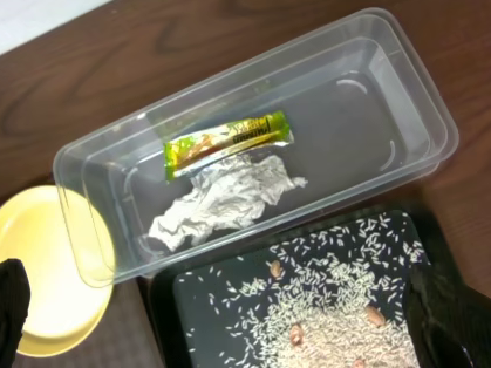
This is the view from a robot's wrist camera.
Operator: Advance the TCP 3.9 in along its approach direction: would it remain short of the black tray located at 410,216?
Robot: yes
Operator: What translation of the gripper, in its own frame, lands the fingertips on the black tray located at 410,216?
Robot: Using the gripper's own axes, the move from the fingertips to the black tray located at 410,216 is 7.3 in to the right, 5.0 in down and 8.9 in forward.
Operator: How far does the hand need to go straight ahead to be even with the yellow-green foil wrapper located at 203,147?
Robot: 11.5 in or so.
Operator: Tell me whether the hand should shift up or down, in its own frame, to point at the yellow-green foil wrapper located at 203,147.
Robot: In gripper coordinates, pointing straight at the yellow-green foil wrapper located at 203,147 requires the gripper to move down.
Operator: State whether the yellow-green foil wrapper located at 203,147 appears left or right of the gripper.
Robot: Left!
